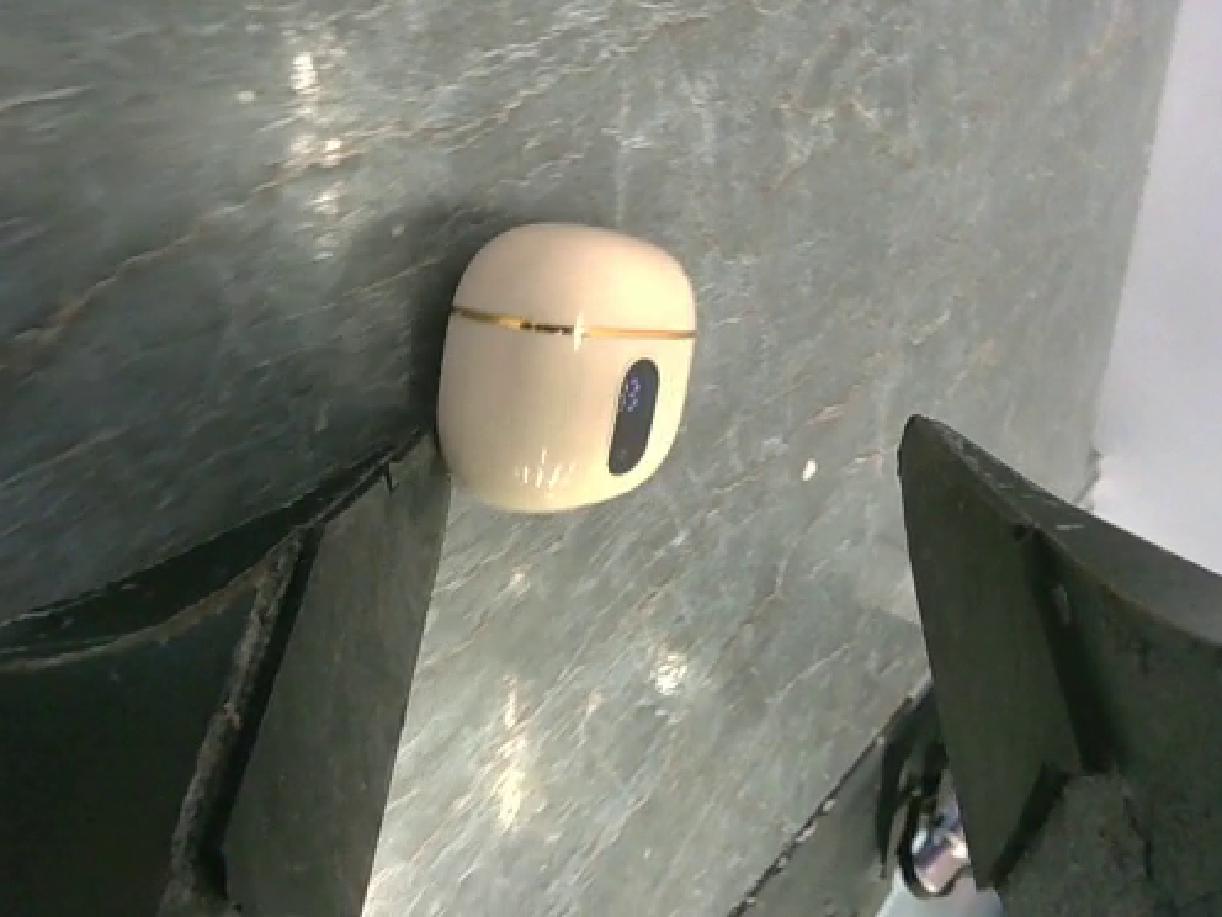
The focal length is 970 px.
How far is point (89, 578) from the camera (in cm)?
11.2
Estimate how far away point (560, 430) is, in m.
0.138
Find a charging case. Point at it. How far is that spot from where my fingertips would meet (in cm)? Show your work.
Where the fingertips would meet: pixel (670, 451), depth ≈ 14.9 cm
Charging case: pixel (572, 319), depth ≈ 13.5 cm
Forward = object depth - fingertip depth = 13.5 - 14.9 = -1.4 cm
Right of the fingertips ≈ -1.4 cm
Down from the fingertips ≈ -2.0 cm
Distance = √(forward² + right² + down²) = √((-1.4)² + (-1.4)² + (-2.0)²) = 2.8 cm
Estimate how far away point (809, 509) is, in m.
0.286
